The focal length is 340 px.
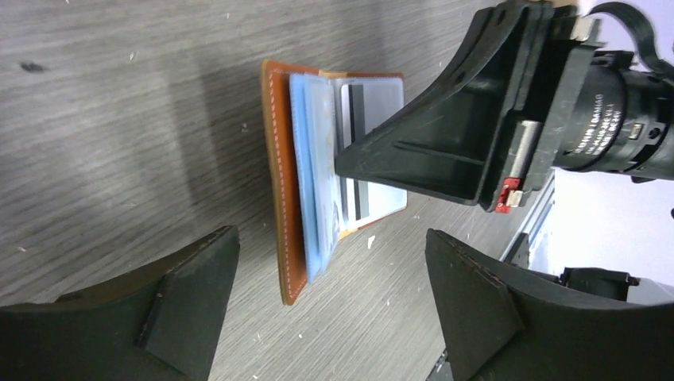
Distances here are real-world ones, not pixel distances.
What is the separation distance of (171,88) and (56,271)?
0.264 ft

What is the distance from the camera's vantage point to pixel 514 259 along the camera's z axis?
0.51 metres

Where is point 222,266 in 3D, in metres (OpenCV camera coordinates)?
(-0.043, 0.028, 0.128)

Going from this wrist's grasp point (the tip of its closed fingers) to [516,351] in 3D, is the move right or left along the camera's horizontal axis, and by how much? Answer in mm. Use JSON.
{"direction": "right", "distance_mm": 42}

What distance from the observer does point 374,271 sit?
26.3 centimetres

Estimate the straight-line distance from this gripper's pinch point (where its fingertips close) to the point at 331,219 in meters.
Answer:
0.03

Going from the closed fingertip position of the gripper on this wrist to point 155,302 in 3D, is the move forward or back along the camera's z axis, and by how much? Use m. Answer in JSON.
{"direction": "back", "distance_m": 0.068}

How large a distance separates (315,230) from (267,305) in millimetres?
69

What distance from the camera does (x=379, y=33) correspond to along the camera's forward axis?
0.24 metres

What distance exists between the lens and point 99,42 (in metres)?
0.12

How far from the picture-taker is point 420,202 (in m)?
0.30

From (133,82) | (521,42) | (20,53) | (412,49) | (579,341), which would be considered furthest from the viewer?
(412,49)

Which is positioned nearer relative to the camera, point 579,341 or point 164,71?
point 579,341

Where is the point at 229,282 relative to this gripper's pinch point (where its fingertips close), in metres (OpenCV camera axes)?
(-0.040, 0.018, -0.012)

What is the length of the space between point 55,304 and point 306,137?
9.9 centimetres

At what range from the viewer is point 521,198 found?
0.17 meters

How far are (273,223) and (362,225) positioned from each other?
0.224 feet

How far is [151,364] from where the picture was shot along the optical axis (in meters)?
0.08

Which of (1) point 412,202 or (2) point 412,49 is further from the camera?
(1) point 412,202

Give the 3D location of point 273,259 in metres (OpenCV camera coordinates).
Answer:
(-0.036, 0.038, 0.190)

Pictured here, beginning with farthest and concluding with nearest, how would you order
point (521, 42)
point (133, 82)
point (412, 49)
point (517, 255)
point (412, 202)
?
point (517, 255) → point (412, 202) → point (412, 49) → point (521, 42) → point (133, 82)

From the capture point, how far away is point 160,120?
140mm

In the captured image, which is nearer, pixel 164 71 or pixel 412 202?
pixel 164 71

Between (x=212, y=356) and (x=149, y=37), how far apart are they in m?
0.12

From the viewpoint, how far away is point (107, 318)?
2.54 inches

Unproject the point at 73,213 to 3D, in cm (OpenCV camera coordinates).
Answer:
(-9.5, 0.8, 12.2)

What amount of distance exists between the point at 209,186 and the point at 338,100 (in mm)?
89
